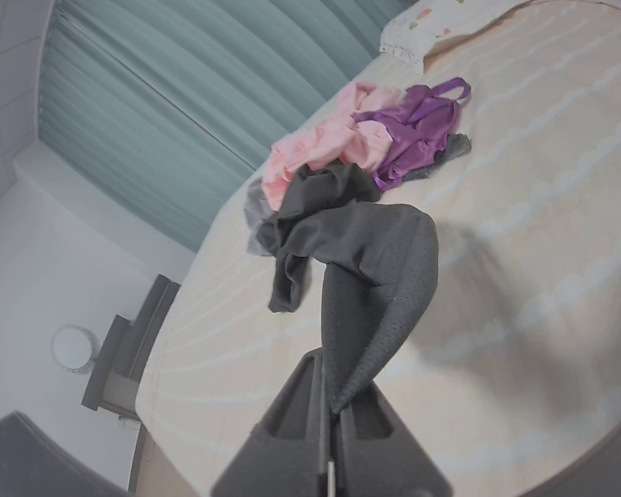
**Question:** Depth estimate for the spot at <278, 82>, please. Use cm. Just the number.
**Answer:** 123.3

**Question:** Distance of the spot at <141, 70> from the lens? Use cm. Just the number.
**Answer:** 114.2

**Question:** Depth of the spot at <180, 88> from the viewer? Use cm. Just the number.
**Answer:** 127.4

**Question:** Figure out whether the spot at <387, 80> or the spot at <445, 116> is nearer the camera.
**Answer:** spot at <445, 116>

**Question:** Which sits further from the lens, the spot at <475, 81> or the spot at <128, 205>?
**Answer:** spot at <128, 205>

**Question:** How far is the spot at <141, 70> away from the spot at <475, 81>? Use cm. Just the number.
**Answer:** 204.4

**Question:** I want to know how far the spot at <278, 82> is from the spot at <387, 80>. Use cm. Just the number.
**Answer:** 101.1

